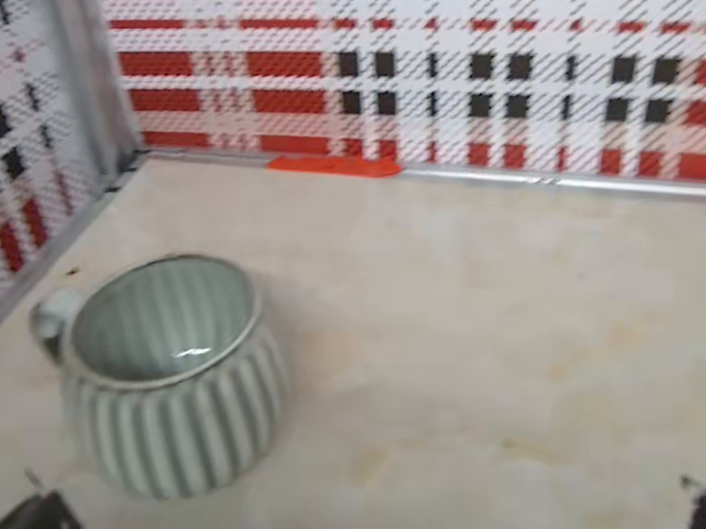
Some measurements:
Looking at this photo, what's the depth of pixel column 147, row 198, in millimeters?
approximately 517 mm
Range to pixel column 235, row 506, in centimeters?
approximately 32.2 cm
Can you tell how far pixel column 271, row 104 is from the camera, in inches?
approximately 22.3 in
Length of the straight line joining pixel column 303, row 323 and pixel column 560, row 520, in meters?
approximately 0.174 m
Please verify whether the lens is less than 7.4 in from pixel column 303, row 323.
no
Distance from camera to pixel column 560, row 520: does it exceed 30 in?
no
